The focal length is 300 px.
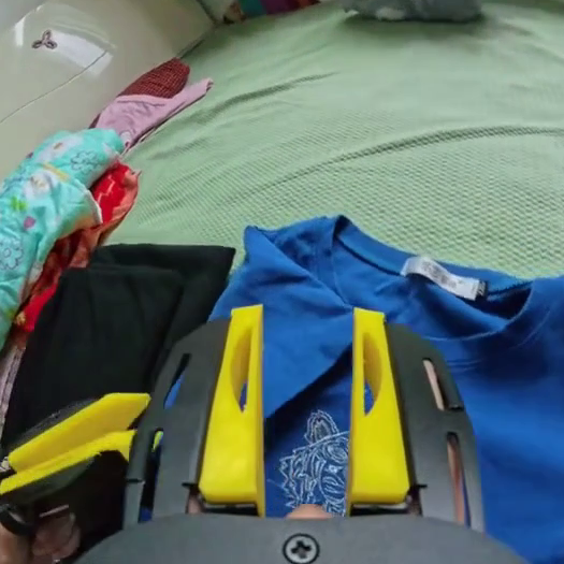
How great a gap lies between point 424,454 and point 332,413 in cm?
16.2

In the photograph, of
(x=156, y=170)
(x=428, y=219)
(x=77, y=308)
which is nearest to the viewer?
(x=428, y=219)

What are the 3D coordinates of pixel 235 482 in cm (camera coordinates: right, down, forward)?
(-1.1, 4.4, 5.7)

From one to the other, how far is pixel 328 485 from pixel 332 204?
26.2 centimetres

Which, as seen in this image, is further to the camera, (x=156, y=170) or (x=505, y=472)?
(x=156, y=170)

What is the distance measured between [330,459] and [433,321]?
130 millimetres

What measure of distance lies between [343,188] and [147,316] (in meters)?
0.24

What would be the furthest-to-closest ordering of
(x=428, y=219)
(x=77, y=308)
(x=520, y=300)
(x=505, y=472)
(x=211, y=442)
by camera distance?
(x=77, y=308) → (x=428, y=219) → (x=520, y=300) → (x=505, y=472) → (x=211, y=442)

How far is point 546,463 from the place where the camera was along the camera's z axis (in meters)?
0.12

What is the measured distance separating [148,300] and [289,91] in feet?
1.45

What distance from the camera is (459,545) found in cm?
3.5

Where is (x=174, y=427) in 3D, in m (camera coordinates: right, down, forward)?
(-0.029, 0.037, 0.070)

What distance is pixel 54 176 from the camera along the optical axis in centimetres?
48.6

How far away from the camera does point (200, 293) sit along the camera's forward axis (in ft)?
0.96

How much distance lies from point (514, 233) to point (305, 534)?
0.28 metres

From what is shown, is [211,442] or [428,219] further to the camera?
[428,219]

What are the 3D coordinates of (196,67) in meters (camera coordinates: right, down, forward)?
(-0.298, -0.730, 0.871)

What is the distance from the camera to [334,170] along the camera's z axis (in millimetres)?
336

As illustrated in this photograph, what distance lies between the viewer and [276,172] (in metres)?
0.38

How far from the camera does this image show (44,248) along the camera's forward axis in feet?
1.51

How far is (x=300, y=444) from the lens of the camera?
209mm

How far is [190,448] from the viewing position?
6.5 cm

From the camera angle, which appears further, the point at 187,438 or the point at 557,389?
the point at 557,389
